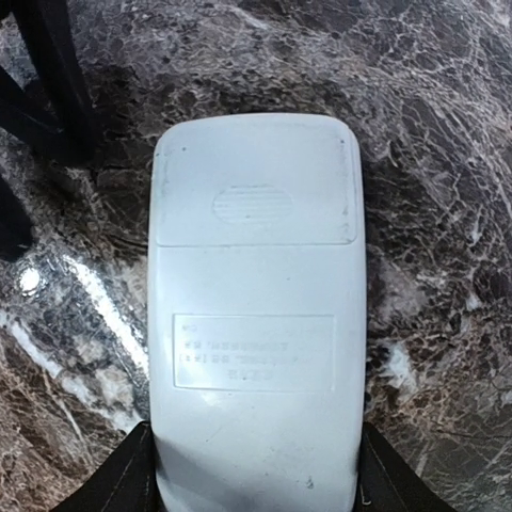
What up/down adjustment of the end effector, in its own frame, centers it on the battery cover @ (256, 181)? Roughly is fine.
up by 3 in
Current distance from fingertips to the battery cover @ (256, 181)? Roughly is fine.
about 3 in
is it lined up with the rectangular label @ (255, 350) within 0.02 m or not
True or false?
false
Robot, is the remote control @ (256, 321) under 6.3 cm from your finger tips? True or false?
true
